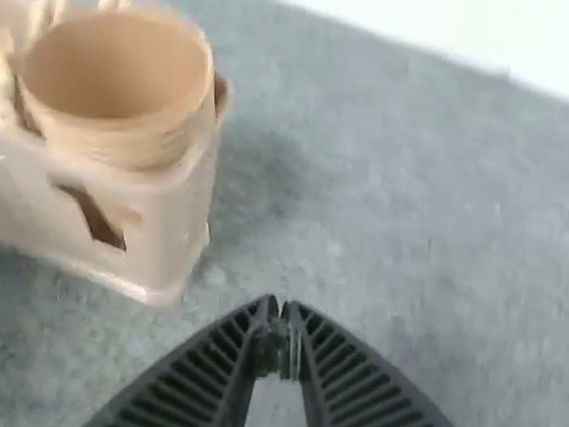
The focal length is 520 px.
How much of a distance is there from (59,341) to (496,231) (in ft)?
1.055

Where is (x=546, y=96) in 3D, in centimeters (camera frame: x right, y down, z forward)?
(25.0, -11.2, 48.7)

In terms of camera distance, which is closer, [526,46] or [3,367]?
[3,367]

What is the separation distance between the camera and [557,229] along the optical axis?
16.28 inches

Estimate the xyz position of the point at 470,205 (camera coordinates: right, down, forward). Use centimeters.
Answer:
(15.0, -0.6, 41.1)

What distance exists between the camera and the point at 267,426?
31.4 centimetres

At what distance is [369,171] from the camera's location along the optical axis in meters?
0.412

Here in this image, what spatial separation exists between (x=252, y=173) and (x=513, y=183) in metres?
0.220

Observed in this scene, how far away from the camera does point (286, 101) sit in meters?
0.434

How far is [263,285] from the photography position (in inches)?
13.92

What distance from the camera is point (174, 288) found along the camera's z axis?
0.344m

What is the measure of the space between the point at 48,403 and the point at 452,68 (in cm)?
42.1

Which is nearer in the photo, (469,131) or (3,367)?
(3,367)

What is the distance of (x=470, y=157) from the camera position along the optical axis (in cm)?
43.5

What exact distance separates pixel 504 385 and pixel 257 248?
192 mm

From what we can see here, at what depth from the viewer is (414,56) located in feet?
1.579

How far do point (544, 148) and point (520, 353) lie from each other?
19.5 cm

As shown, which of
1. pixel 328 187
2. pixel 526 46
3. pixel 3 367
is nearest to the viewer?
pixel 3 367

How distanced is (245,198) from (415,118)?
0.563 ft

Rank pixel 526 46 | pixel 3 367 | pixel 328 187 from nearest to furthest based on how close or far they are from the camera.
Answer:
pixel 3 367 < pixel 328 187 < pixel 526 46

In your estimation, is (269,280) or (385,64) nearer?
(269,280)

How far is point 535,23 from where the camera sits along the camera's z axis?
51.2cm

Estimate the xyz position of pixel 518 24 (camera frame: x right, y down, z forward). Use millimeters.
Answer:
(236, -190, 516)
